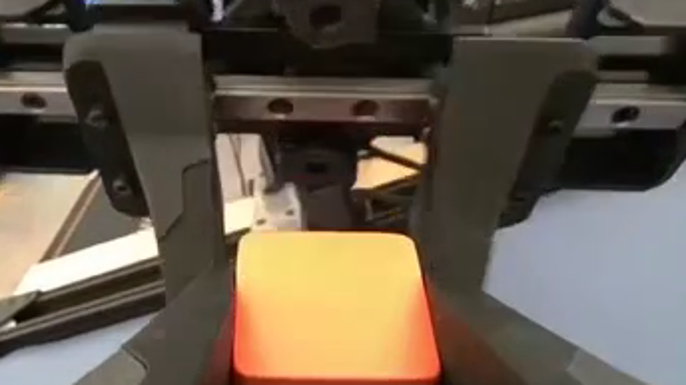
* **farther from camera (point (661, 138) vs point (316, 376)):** point (661, 138)
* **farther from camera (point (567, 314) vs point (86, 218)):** point (86, 218)
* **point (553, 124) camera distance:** 147mm
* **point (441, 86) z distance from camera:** 144mm
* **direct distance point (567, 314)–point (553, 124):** 312mm
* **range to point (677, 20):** 140mm
